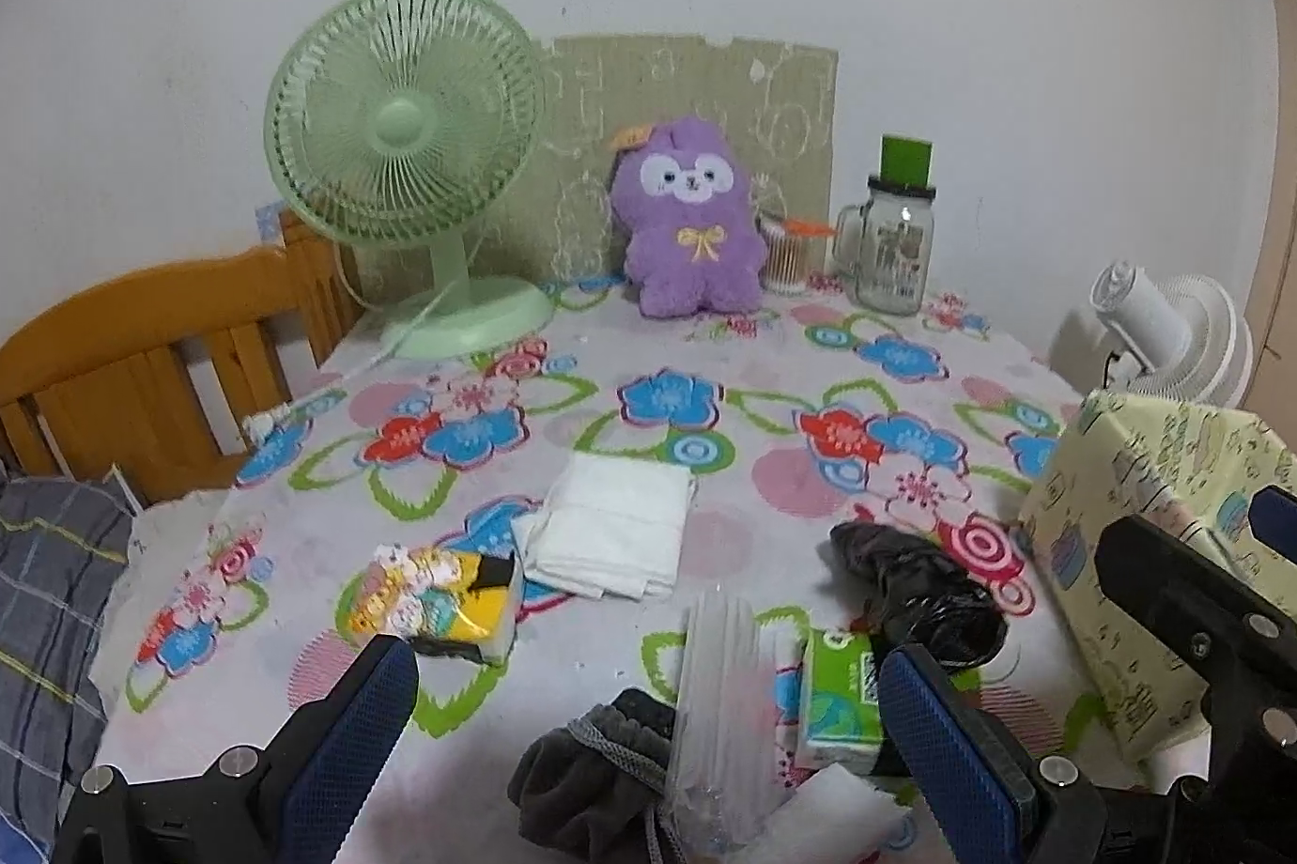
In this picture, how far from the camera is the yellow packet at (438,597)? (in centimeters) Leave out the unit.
23.7
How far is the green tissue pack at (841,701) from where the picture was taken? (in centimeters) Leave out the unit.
19.2
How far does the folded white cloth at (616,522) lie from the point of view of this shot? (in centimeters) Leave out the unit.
27.6
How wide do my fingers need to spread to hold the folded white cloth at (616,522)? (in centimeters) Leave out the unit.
7.3
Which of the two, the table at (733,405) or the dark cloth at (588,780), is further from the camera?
table
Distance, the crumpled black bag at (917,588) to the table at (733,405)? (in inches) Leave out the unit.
9.0
